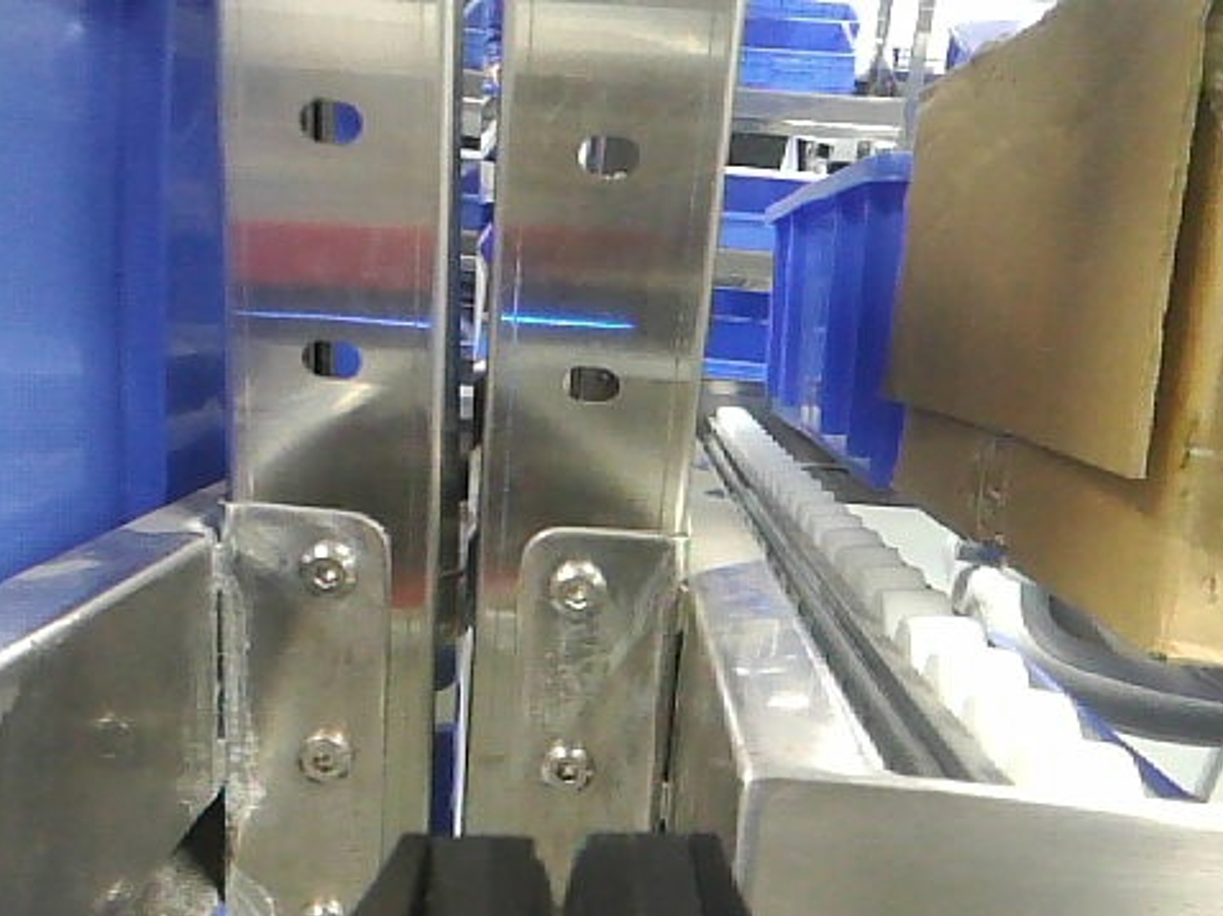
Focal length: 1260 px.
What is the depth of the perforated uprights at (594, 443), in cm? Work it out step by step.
Physical size ≈ 4.7 cm
Endpoints: (479, 435), (693, 450)
Size in the image = √((693 − 479)² + (450 − 435)²) = 215 px
Distance = focal length × physical size / size in the image = 1260 × 4.7 / 215 = 27.5 cm
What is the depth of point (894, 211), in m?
0.704
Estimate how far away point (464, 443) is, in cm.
29.2
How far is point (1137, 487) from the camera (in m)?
0.340
